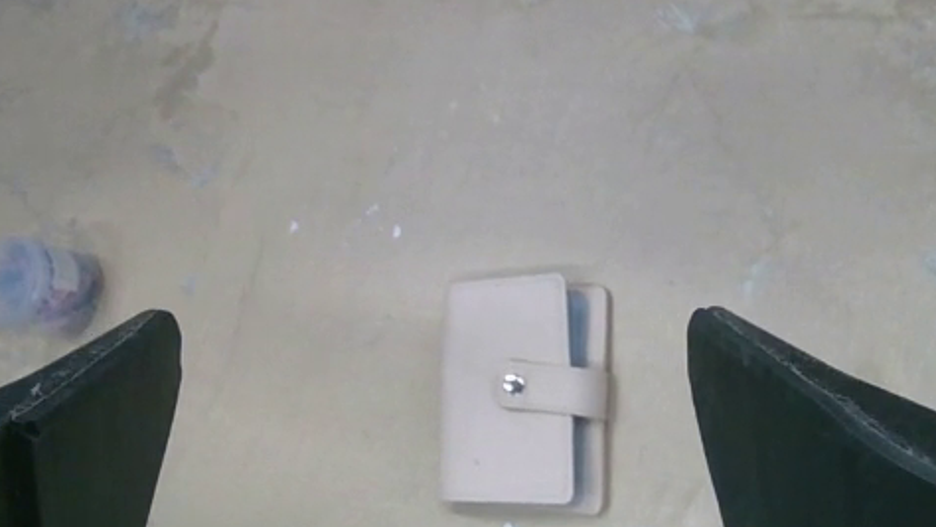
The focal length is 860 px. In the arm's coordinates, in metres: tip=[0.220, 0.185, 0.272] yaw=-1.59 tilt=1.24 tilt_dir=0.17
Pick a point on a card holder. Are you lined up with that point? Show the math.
Card holder: at (526, 328)
Going straight down, the gripper lands at: (726, 432)
Error right in the image ≈ -0.083 m
Error up in the image ≈ 0.050 m
Image right, in the arm's axes = (cos(yaw), sin(yaw)) = (cos(-1.59), sin(-1.59)) = (-0.019, -1.000)
Image up, in the arm's axes = (-sin(yaw), cos(yaw)) = (1.000, -0.019)
Move = error right * image right + error up * image up = -0.083 * (-0.019, -1.000) + 0.050 * (1.000, -0.019) = (0.052, 0.082) m
Target = tip + move = (0.220, 0.185) + (0.052, 0.082) = (0.272, 0.267) m
Distance to move = sqrt(0.052^2 + 0.082^2) = 0.097 m
Lined up (within 0.02 m)? 0.097 >= 0.02, so no
